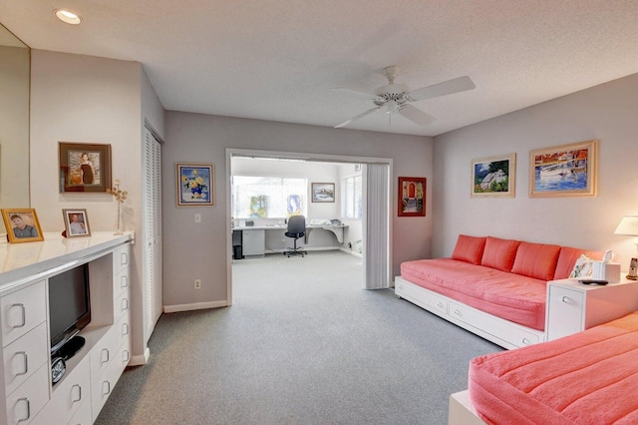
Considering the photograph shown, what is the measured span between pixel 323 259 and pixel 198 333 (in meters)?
4.09

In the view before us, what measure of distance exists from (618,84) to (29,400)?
4.48 metres

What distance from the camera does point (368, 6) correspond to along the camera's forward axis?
5.52 ft

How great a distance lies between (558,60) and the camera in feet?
7.54

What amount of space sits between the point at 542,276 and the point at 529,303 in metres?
0.87

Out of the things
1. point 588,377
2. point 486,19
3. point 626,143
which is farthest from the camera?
point 626,143

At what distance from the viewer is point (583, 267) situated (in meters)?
2.52

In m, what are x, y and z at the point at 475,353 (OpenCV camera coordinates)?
(1.38, 1.25, 2.59)

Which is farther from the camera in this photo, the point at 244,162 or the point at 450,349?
the point at 244,162

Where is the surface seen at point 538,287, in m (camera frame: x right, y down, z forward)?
(2.09, 0.71, 2.78)

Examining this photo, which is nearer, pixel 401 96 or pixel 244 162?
pixel 401 96

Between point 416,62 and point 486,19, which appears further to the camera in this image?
point 416,62

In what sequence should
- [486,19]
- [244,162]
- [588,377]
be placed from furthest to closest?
[244,162] → [486,19] → [588,377]

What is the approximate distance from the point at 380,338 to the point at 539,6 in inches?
109

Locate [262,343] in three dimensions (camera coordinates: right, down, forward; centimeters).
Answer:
(-53, 124, 277)

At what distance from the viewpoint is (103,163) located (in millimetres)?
2258

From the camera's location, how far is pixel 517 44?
2.08m

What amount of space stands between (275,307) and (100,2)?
10.6 ft

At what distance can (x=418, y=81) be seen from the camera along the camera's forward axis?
2.70 metres

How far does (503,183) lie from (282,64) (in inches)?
121

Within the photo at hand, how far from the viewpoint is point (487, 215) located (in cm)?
397

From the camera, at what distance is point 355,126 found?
13.9 feet

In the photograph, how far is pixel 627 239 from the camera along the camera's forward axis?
262 centimetres
